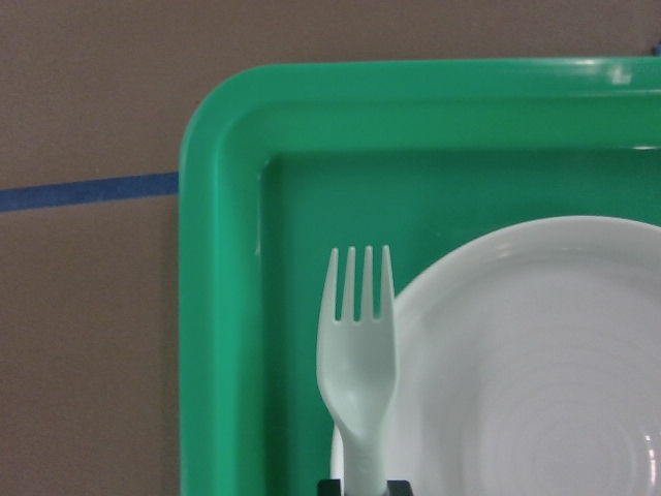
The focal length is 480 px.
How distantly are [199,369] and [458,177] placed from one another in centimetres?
12.6

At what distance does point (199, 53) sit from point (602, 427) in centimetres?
22.6

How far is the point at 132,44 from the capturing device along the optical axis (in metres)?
0.212

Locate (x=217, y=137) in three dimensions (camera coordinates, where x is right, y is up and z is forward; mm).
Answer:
(-40, 40, 171)

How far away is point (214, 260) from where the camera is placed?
0.555ft

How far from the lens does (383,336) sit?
0.556 ft

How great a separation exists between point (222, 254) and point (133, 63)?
10.4 centimetres

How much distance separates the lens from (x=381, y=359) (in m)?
0.165

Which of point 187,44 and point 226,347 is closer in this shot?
point 226,347

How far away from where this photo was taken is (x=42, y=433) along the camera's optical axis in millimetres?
206

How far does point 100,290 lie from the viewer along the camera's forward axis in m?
0.207

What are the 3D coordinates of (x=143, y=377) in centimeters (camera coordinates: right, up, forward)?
(-8.0, -5.4, 20.4)

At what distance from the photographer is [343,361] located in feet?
0.543

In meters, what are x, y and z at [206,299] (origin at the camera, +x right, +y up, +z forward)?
(-0.043, -0.017, 0.167)

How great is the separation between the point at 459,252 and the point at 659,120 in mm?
88

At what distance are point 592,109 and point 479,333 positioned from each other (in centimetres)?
9.2

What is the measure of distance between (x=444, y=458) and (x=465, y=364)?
0.037 metres

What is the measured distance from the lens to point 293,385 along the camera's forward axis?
19.7 centimetres

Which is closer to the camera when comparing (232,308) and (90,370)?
(232,308)

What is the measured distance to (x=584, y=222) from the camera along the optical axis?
0.181 m
